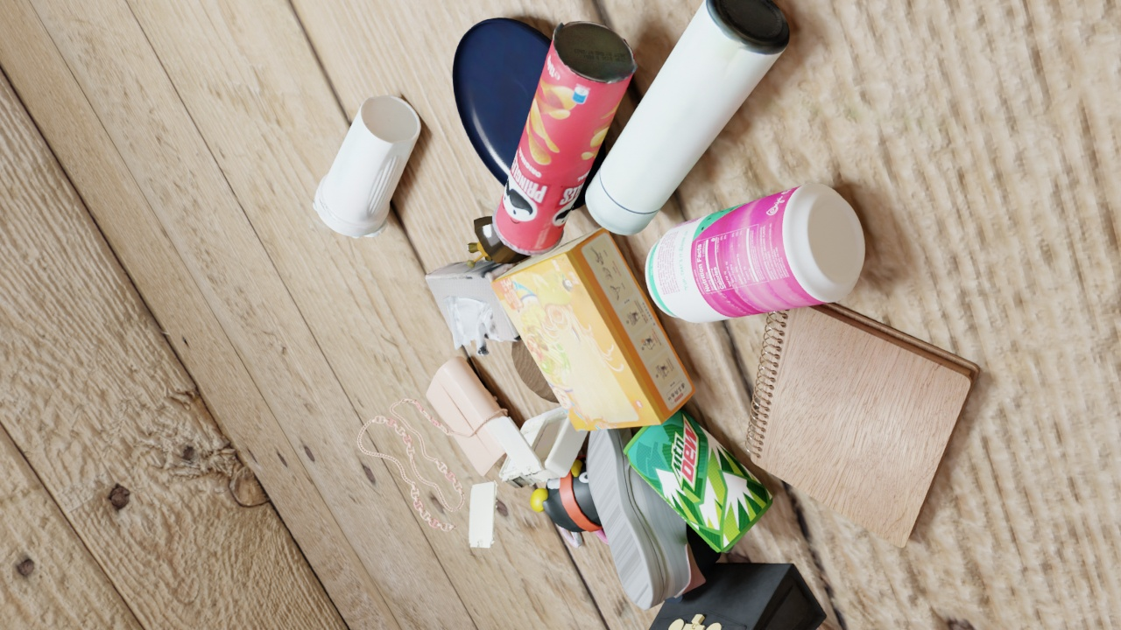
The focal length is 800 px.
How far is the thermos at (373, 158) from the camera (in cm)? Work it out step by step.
Opposite edges: (393, 96), (340, 234)
Real span parallel to the image plane ≈ 18.5 cm
Span in the image = √((393 - 340)² + (234 - 96)²) = 148 px
Distance from the camera = focal length × real span / span in the image = 800 × 18.5 / 148 = 100.0 cm
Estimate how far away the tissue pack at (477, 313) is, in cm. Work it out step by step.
Opposite edges: (479, 260), (479, 355)
Real span parallel to the image plane ≈ 11.6 cm
Span in the image = 355 - 260 = 95 px
Distance from the camera = focal length × real span / span in the image = 800 × 11.6 / 95 = 97.7 cm
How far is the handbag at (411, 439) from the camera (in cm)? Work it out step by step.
Opposite edges: (363, 453), (466, 359)
Real span parallel to the image plane ≈ 19.5 cm
Span in the image = √((466 - 363)² + (453 - 359)²) = 139 px
Distance from the camera = focal length × real span / span in the image = 800 × 19.5 / 139 = 112.2 cm
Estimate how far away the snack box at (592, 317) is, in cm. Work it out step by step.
Opposite edges: (552, 250), (653, 425)
Real span parallel to the image plane ≈ 21.2 cm
Span in the image = √((653 - 552)² + (425 - 250)²) = 202 px
Distance from the camera = focal length × real span / span in the image = 800 × 21.2 / 202 = 84.0 cm
